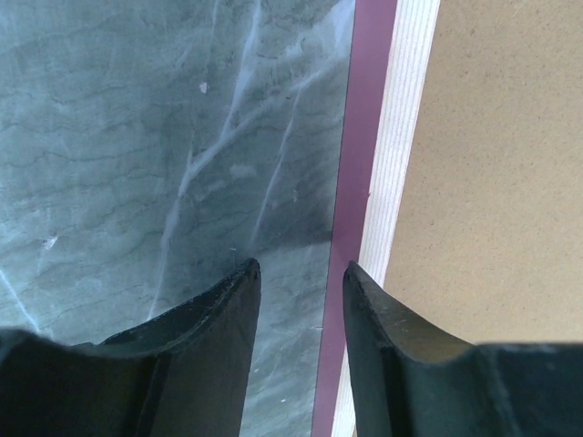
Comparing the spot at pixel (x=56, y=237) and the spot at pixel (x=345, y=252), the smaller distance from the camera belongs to the spot at pixel (x=56, y=237).
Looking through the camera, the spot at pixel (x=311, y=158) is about 13.9 cm away.
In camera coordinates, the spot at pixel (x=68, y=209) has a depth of 11.4 cm.
